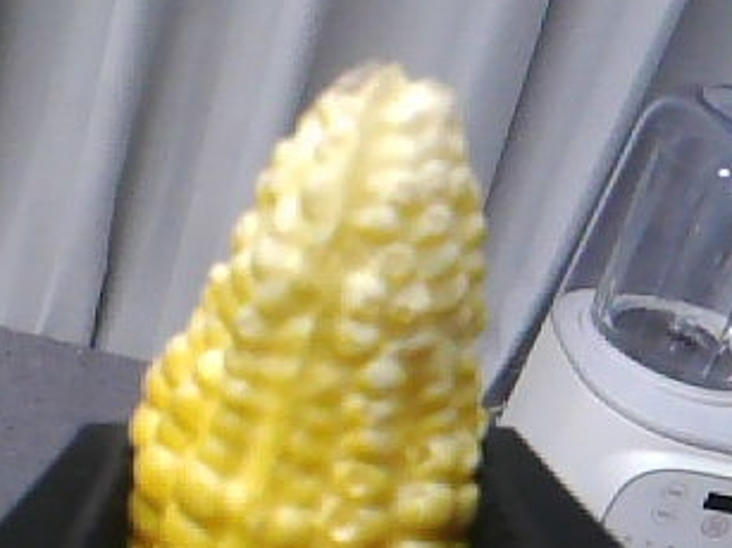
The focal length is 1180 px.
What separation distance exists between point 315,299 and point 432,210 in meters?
0.013

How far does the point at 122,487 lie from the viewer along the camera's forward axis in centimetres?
10.9

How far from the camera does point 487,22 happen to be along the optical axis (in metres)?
0.860

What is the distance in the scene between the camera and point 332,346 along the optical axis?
0.104 meters

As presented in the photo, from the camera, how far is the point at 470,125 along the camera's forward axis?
87.2 cm

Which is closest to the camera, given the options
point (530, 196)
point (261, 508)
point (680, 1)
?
point (261, 508)

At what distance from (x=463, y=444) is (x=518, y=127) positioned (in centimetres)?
82.3

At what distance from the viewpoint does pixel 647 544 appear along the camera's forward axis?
31.80 inches

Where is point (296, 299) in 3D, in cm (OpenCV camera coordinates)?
(-0.6, 0.2, 10.3)

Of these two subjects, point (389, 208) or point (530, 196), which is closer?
point (389, 208)

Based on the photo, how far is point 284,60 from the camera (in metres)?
0.852

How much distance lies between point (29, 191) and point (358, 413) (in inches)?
34.36

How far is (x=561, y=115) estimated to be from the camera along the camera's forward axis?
91.2cm

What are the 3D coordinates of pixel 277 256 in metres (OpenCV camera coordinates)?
(-0.008, -0.002, 0.104)

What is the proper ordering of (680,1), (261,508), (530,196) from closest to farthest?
(261,508)
(680,1)
(530,196)

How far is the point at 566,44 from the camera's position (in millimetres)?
893

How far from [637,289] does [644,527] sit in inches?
7.08

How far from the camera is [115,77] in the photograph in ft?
2.816

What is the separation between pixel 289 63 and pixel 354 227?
766mm

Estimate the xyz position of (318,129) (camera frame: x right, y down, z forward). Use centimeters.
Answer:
(-0.4, -1.3, 10.6)

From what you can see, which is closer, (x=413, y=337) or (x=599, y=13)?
(x=413, y=337)

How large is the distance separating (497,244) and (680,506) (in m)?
0.254

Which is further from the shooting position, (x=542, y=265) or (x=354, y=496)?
(x=542, y=265)
